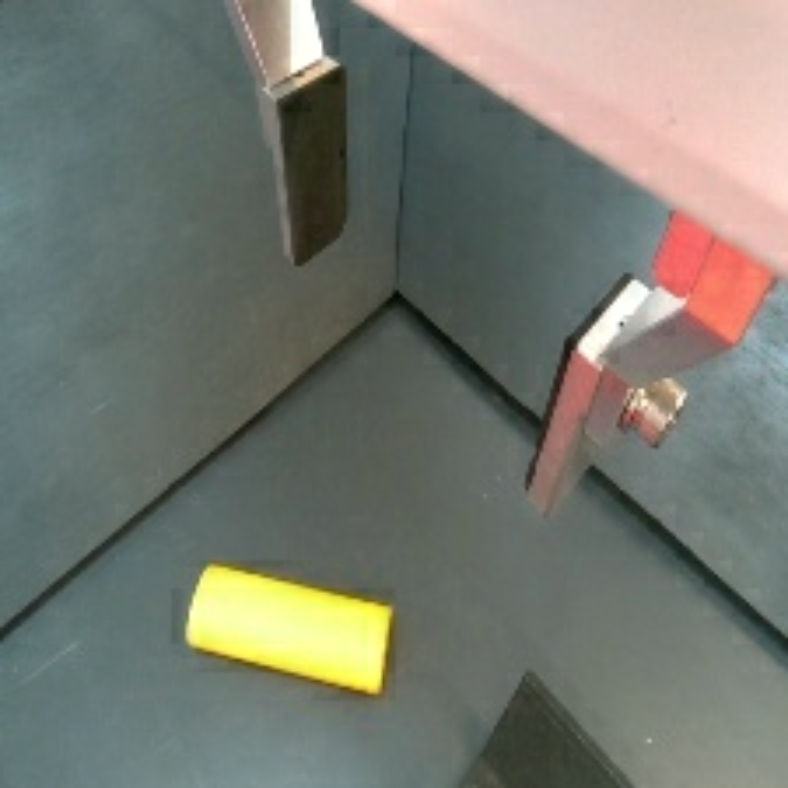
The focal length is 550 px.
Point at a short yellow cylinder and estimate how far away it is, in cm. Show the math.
Pixel: (292, 632)
Endpoints: (190, 602), (387, 651)
Span in pixels = √((387 − 190)² + (651 − 602)²) = 203 px
True span ≈ 10.2 cm
Depth = focal length × true span ÷ span in pixels = 550 × 10.2 ÷ 203 = 27.6 cm
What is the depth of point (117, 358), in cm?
31.1
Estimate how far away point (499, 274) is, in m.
0.369
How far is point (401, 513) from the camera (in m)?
0.331
